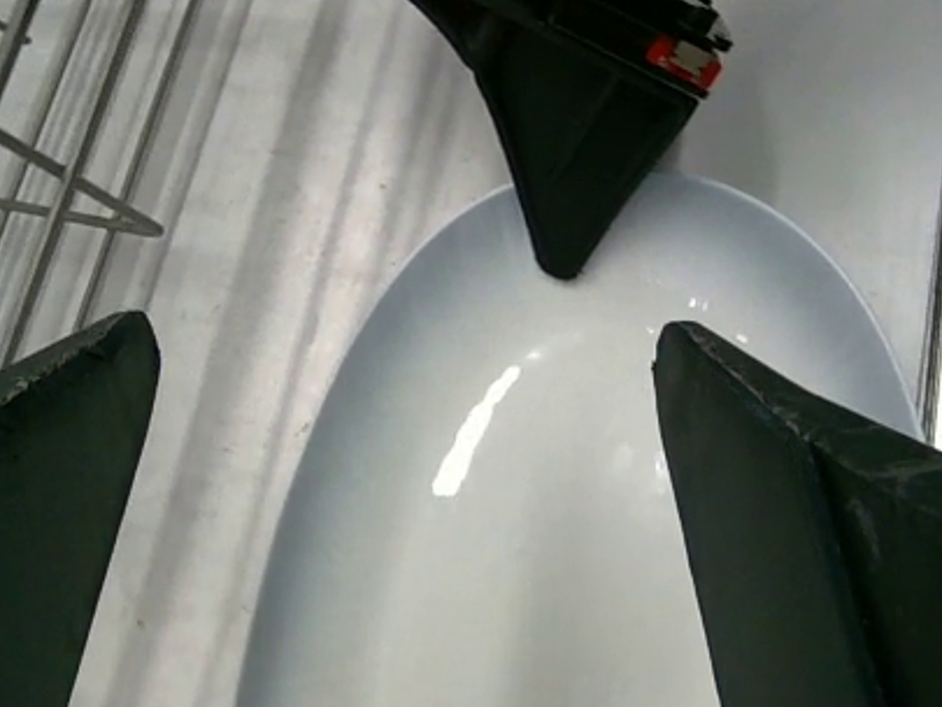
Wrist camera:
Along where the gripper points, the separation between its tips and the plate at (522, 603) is 0.014 metres.
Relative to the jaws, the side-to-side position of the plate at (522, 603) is 0.034 metres right.
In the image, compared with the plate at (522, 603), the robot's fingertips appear higher.
